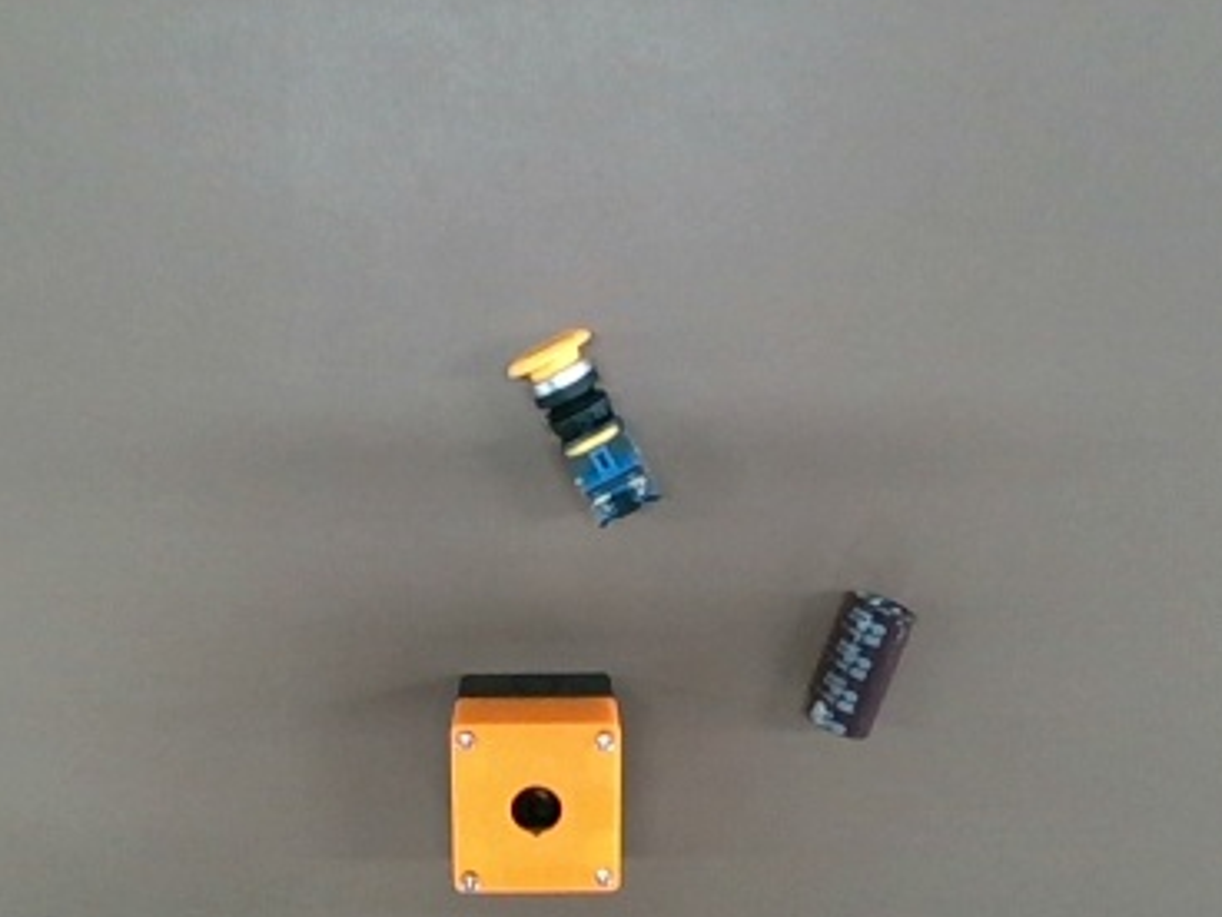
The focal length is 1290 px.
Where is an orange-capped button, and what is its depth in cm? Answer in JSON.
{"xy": [589, 430], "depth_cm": 54.2}
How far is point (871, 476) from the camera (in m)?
0.579
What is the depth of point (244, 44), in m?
0.538
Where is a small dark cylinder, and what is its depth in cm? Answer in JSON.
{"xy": [858, 659], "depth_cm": 57.3}
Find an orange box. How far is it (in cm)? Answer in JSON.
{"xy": [532, 795], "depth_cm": 55.8}
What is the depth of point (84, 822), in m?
0.617
